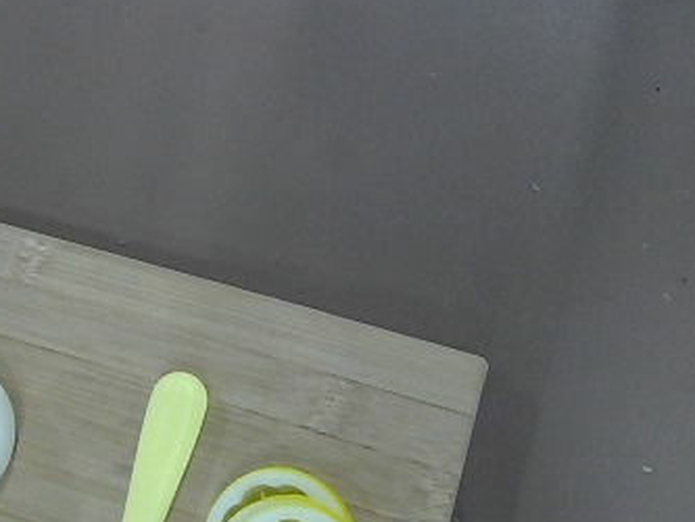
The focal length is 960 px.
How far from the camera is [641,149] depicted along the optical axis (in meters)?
0.367

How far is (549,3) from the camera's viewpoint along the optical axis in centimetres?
37.2

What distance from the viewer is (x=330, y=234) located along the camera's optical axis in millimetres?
387

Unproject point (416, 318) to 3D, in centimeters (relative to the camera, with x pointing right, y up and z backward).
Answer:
(2.7, -2.2, -38.2)

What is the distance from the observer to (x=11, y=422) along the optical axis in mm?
385

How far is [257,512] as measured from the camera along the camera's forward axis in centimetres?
36.0

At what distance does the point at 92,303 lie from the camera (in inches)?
15.19

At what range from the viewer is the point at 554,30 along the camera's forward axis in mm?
372

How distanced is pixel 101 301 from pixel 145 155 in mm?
63

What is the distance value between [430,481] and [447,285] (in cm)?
7.4

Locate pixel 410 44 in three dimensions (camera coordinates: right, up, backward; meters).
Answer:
(0.025, 0.086, -0.381)

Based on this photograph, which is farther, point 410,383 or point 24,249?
point 24,249

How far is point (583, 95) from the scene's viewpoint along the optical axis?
37.0 cm

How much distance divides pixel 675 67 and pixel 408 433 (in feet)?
0.564

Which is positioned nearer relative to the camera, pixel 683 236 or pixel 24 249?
pixel 683 236

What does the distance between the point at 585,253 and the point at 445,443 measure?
0.294 feet

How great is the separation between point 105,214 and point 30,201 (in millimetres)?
34

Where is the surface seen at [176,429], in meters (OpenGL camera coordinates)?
(-0.065, -0.064, -0.374)

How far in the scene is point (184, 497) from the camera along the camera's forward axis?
0.379 meters

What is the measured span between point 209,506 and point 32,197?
148 mm
